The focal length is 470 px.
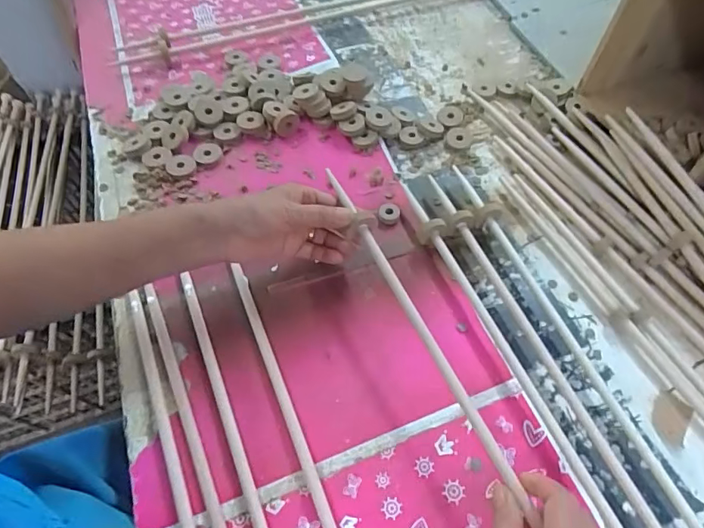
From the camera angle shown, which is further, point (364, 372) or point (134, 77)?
point (134, 77)

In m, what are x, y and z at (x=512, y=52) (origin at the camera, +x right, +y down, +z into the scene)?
(0.256, -0.337, 0.723)

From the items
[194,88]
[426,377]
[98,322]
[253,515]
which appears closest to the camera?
[253,515]

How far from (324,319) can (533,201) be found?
11.70 inches

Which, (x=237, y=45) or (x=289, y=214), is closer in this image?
(x=289, y=214)

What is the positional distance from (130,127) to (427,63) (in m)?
0.44

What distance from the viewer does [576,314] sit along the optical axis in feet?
1.57

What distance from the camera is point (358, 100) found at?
64.1 centimetres

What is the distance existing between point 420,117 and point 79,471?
21.81 inches

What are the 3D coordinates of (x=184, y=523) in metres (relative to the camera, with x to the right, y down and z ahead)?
(-0.135, 0.211, 0.393)

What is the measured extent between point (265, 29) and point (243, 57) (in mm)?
76

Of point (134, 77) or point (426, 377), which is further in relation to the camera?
point (134, 77)

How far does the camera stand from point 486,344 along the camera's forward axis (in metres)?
0.47

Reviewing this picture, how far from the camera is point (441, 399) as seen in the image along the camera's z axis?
43.5 centimetres

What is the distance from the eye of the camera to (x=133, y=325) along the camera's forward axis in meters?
0.49

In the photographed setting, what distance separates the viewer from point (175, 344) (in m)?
0.48

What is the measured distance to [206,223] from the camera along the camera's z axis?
16.73 inches

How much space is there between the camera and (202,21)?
31.51 inches

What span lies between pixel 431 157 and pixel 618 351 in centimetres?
32.5

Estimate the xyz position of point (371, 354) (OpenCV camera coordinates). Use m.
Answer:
(0.021, 0.090, 0.464)

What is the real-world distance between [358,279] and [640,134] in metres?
0.38

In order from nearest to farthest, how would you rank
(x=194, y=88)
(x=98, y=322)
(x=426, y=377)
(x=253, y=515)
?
(x=253, y=515)
(x=426, y=377)
(x=194, y=88)
(x=98, y=322)

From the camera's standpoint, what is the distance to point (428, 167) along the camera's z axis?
23.93 inches
